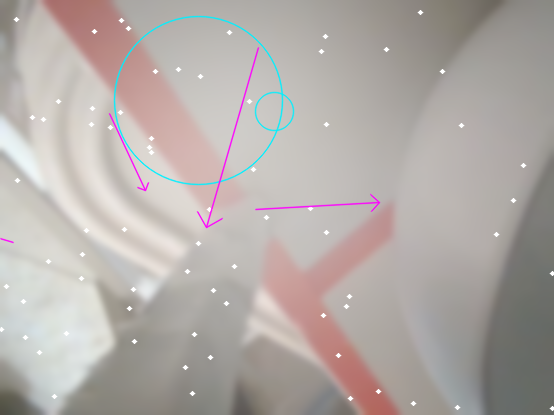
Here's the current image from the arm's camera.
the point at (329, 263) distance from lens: 16.2 centimeters.
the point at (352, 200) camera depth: 15.9 centimeters.
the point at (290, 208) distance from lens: 15.4 centimeters.
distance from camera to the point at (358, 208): 16.0 centimeters.
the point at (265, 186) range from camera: 15.0 centimeters.
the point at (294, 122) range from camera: 14.7 centimeters.
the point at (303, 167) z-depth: 15.2 centimeters.
